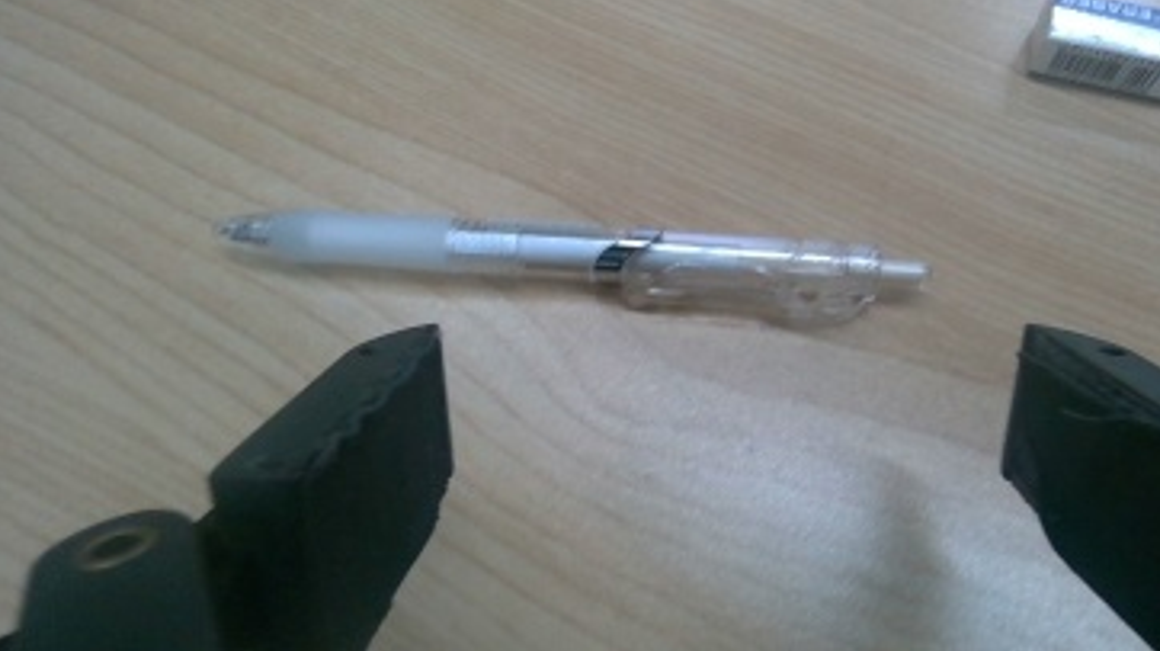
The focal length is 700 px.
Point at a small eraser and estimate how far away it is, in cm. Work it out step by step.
Position in the image: (1123, 46)
Opposite edges: (1131, 94), (1148, 9)
Apparent span = √((1148 − 1131)² + (94 − 9)²) = 87 px
Physical span ≈ 1.9 cm
Distance = focal length × physical span / apparent span = 700 × 1.9 / 87 = 15.3 cm
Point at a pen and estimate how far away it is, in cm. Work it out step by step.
Position in the image: (805, 280)
Opposite edges: (218, 236), (912, 290)
Apparent span = √((912 − 218)² + (290 − 236)²) = 696 px
Physical span ≈ 14.7 cm
Distance = focal length × physical span / apparent span = 700 × 14.7 / 696 = 14.8 cm
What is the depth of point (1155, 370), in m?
0.08
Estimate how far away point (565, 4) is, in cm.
18.5
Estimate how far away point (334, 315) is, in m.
0.15
